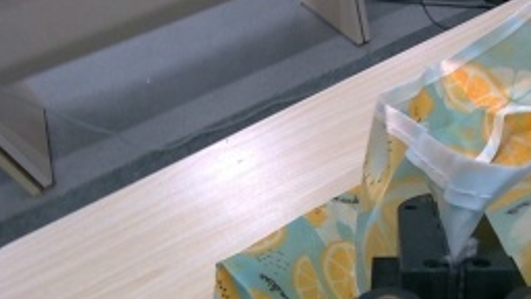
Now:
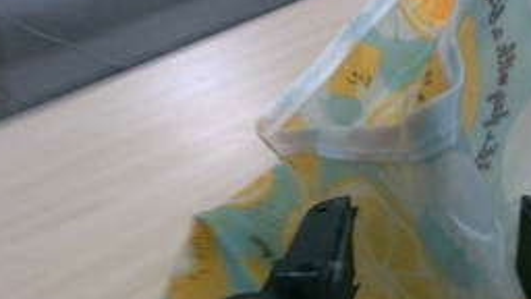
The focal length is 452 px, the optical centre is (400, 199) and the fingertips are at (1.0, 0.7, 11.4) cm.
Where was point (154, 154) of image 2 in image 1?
[206, 226]
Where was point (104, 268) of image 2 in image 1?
out of view
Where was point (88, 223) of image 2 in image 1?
[153, 287]
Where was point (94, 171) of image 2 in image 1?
[157, 243]
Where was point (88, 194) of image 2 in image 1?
[152, 263]
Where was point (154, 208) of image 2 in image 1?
[207, 271]
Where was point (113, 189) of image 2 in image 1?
[172, 259]
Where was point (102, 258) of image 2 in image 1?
out of view
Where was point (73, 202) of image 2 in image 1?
[141, 270]
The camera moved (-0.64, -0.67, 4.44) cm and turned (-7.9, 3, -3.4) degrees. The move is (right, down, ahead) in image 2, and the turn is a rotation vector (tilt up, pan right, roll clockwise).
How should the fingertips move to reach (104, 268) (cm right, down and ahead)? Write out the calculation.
Match in image 1: out of view, so can't triangulate
Depth ~ 24.4 cm
Right of the camera = (x - centre x) * depth / focal length = (104 - 400) * 24.4 / 452 = -16.0 cm
Down from the camera = (y - centre y) * depth / focal length = (268 - 199) * 24.4 / 452 = 3.7 cm
From the fingertips = (right, down, depth) - fingertips = (-16.0, 3.7, 24.4) - (1.0, 0.7, 11.4) = (-17.0, 3.0, 13.0) cm
Would closing now pinch that exact spot? no
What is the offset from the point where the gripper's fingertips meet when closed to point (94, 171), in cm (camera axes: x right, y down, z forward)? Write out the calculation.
Match in image 1: (157, 243)
Lens distortion: small
With the camera's turn undone = (157, 243) rotated by (7.9, -3, 3.4) degrees = (126, 165)
Shift in x = 126 - 94 = 32 px
Pixels from centre = 126 - 400 = -274 px
Depth = (focal length * move right - pixels from centre * move ahead) / shift = (452 * (-0.64) - (-274) * 4.44) / 32 = (-289.28 - (-1216.56)) / 32 = 927.28 / 32 = 29.0 cm
Right of the camera ~ -19.8 cm
Down from the camera ~ -1.8 cm
From the fingertips = (right, down, depth) - fingertips = (-19.8, -1.8, 29.0) - (1.0, 0.7, 11.4) = (-20.8, -2.5, 17.6) cm
Would closing now pinch that exact spot? no
